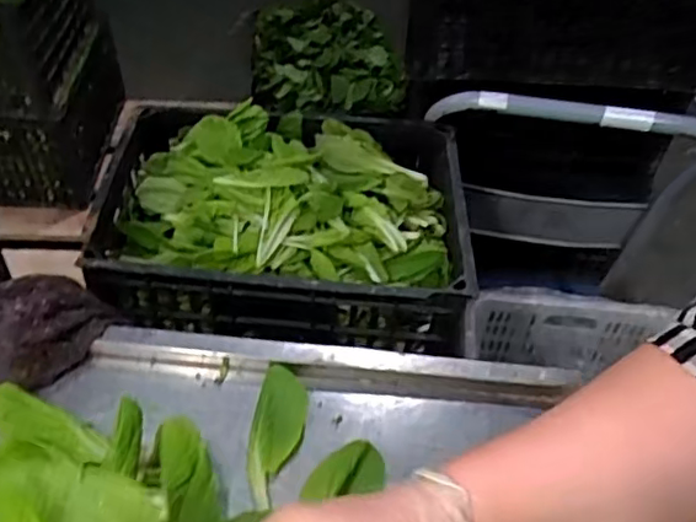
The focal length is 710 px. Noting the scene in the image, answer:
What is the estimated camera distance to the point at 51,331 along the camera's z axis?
57.8cm

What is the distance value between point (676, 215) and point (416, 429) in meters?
1.378

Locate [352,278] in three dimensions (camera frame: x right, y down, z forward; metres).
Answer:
(0.005, 0.021, 0.879)

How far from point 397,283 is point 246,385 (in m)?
0.310

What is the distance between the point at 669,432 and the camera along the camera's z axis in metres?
0.363

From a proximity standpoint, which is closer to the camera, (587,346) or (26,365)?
(26,365)

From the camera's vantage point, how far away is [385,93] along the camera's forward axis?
1455 millimetres

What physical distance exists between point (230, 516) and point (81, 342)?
19.9cm

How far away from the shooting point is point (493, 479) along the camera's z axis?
37.1 centimetres

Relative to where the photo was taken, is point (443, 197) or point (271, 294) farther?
point (443, 197)

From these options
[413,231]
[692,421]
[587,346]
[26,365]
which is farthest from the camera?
[587,346]

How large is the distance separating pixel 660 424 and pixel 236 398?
1.122 ft

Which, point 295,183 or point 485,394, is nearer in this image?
point 485,394

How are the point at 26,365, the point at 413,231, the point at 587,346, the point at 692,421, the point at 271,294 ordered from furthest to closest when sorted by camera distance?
the point at 587,346
the point at 413,231
the point at 271,294
the point at 26,365
the point at 692,421

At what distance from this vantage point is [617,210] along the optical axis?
1.180 meters

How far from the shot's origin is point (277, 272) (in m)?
0.857

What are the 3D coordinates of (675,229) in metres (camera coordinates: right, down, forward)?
(0.791, -0.078, 1.743)

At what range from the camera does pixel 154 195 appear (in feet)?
3.015

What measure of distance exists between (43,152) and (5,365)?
42.32 inches

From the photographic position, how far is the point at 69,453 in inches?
20.61

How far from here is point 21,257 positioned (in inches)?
59.79

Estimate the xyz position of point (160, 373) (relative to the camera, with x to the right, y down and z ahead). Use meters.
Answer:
(-0.163, 0.098, 0.612)

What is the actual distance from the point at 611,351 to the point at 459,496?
1056 millimetres
